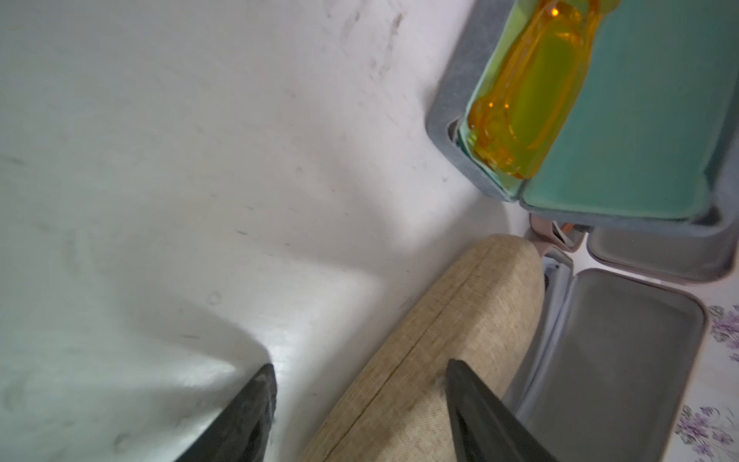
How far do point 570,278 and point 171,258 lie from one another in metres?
0.25

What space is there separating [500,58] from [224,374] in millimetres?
162

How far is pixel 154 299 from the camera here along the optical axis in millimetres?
74

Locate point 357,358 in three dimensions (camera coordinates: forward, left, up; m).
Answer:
(0.119, 0.004, -0.056)

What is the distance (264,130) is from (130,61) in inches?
1.27

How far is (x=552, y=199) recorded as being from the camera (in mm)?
119

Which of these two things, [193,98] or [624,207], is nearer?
[193,98]

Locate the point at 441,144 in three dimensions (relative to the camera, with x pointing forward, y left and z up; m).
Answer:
(0.113, -0.032, 0.034)

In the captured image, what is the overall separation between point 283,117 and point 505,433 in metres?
0.10

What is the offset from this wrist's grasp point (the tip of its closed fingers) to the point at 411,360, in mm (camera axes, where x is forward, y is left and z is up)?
(8, -18, 1)

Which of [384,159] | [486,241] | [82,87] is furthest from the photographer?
[486,241]

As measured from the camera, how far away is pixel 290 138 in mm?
84

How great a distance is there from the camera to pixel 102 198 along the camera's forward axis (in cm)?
6.4

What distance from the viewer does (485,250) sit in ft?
0.41

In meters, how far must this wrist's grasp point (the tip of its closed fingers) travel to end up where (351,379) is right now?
0.03

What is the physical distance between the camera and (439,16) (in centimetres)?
10.6

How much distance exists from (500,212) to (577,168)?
4.8 centimetres

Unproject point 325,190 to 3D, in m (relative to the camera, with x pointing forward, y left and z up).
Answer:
(0.095, 0.015, 0.013)

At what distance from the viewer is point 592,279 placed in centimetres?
19.4

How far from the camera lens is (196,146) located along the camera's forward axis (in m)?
0.07

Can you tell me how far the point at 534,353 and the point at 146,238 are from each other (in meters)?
0.22

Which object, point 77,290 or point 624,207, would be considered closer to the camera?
point 77,290

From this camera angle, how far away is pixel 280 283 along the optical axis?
0.09m

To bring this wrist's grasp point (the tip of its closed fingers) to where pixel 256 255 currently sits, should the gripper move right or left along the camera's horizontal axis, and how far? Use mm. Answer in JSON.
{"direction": "left", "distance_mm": 37}

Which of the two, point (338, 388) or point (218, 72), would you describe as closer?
point (218, 72)

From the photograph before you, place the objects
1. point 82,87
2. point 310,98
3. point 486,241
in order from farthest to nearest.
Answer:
point 486,241, point 310,98, point 82,87

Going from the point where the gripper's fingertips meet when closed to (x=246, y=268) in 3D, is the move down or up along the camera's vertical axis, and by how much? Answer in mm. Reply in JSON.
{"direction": "up", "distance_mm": 38}
